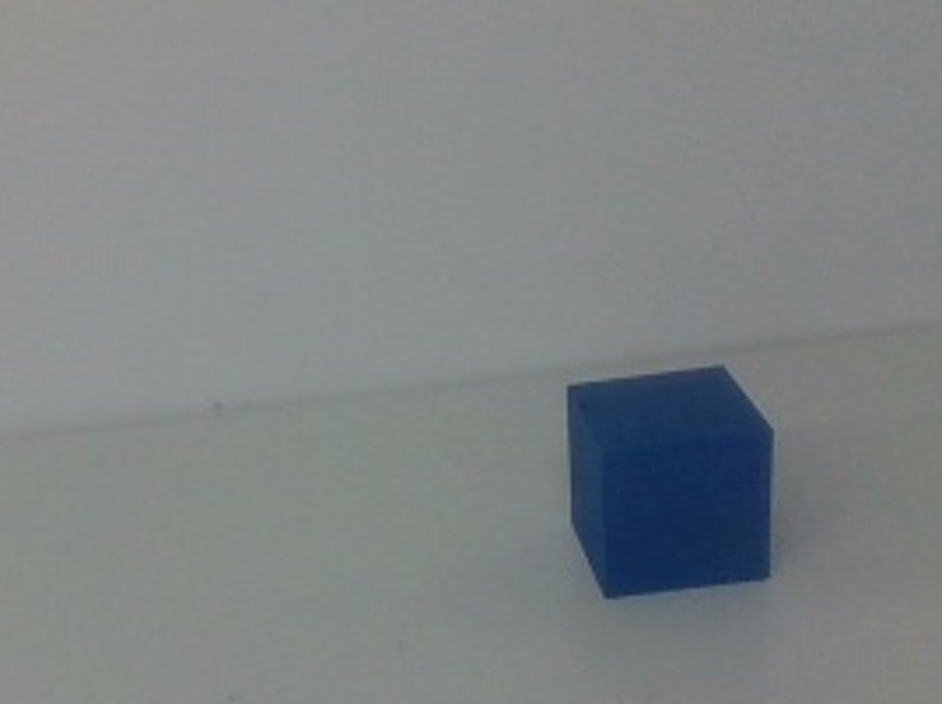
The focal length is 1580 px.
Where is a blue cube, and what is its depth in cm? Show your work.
Position in the image: (667, 429)
Edges: (660, 377), (685, 586)
Span in the image = sqrt((685 - 660)**2 + (586 - 377)**2) = 210 px
Real span ~ 6.6 cm
Depth = focal length * real span / span in the image = 1580 * 6.6 / 210 = 49.7 cm
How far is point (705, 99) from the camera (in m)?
0.60
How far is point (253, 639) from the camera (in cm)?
50.0
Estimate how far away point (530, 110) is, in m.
0.60
